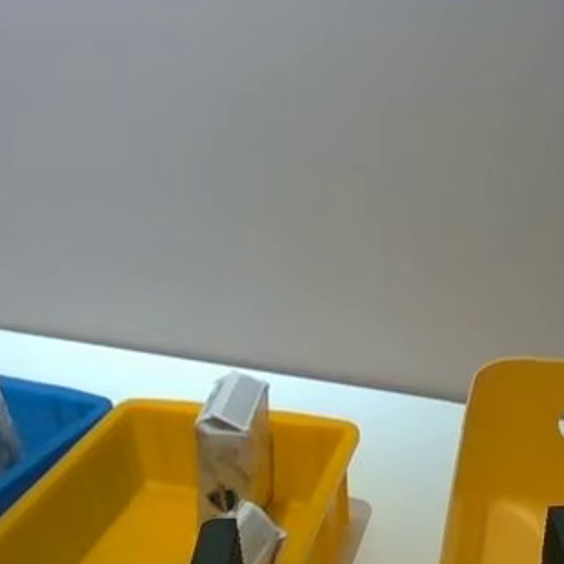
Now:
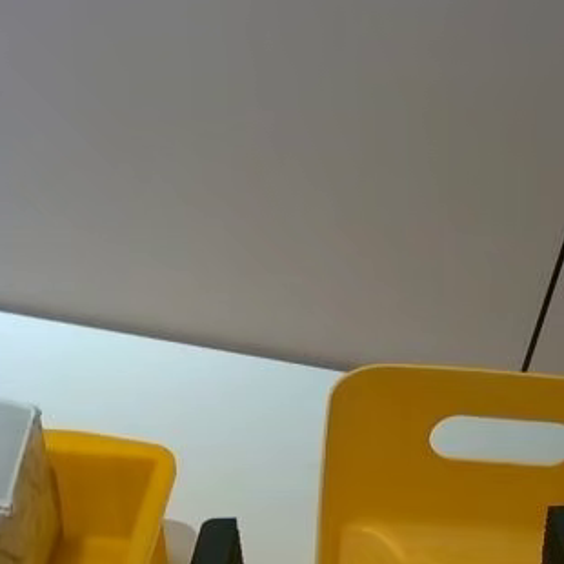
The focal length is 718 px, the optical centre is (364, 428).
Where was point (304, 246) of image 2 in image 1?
[463, 302]
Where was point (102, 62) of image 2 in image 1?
[319, 175]
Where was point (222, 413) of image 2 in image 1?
[395, 432]
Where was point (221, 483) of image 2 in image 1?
[391, 476]
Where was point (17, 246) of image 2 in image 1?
[248, 315]
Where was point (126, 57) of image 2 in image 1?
[336, 170]
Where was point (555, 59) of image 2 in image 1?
out of view
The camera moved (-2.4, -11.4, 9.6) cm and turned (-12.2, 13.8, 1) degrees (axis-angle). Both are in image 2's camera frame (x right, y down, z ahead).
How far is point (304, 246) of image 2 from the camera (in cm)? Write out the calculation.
In image 1: (463, 302)
Lens distortion: small
With the camera's turn undone = (463, 302) rotated by (12.2, -13.8, -1) degrees = (286, 136)
Shift in y = 136 - 246 = -110 px
Pixels from centre = 136 - 428 = -292 px
Depth = (focal length · move down - pixels from centre · move ahead) / shift = (718 · (-11.4) - (-292) · 9.6) / (-110) = (-8185.2 - (-2803.2)) / (-110) = -5382 / (-110) = 48.9 cm
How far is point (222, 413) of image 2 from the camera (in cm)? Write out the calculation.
In image 1: (395, 432)
Lens distortion: small
With the camera's turn undone = (395, 432) rotated by (12.2, -13.8, -1) degrees = (217, 276)
Shift in y = 276 - 413 = -137 px
Pixels from centre = 276 - 428 = -152 px
Depth = (focal length · move down - pixels from centre · move ahead) / shift = (718 · (-11.4) - (-152) · 9.6) / (-137) = (-8185.2 - (-1459.2)) / (-137) = -6726 / (-137) = 49.1 cm
